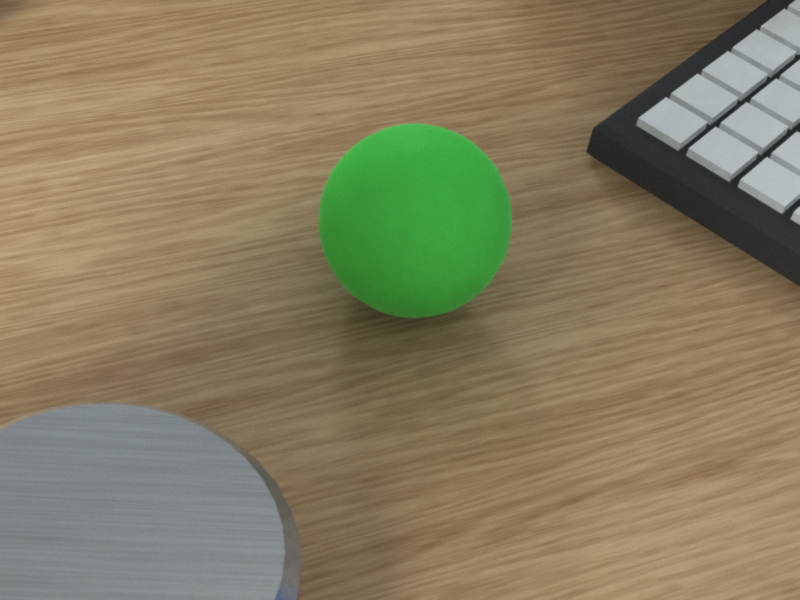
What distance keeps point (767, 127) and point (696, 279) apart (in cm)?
6.3

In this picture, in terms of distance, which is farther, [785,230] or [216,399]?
[785,230]

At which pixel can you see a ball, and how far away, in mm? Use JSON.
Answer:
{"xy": [415, 220], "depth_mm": 399}

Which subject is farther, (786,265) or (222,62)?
(222,62)

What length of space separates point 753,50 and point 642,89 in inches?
1.52

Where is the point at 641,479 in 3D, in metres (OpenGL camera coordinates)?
(0.063, -0.047, -0.407)

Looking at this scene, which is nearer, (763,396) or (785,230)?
(763,396)

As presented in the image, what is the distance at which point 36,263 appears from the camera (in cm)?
43.1

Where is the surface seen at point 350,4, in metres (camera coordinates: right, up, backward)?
(-0.017, 0.102, -0.538)

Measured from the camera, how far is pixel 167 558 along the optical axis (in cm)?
32.9

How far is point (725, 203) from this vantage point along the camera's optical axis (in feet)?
1.543

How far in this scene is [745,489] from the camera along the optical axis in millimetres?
410

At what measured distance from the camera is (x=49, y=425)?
34.9cm

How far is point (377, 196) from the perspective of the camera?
0.402 m

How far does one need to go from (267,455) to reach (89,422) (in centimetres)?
5.9

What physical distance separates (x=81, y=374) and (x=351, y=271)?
0.075 metres

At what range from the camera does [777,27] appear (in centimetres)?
53.3

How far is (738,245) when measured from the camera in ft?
1.554
